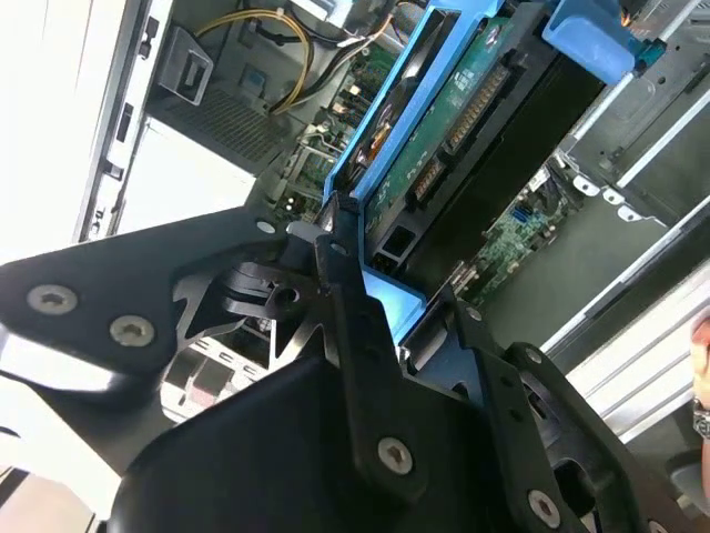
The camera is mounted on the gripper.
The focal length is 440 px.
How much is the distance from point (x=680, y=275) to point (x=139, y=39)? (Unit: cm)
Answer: 34.9 centimetres
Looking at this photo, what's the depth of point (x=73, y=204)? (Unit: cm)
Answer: 30.1 centimetres
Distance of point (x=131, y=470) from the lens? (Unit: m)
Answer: 0.055 metres
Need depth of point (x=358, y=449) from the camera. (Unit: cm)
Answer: 6.2 centimetres
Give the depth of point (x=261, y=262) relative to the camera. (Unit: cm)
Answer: 10.6 centimetres
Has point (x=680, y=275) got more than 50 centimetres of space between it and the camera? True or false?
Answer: false
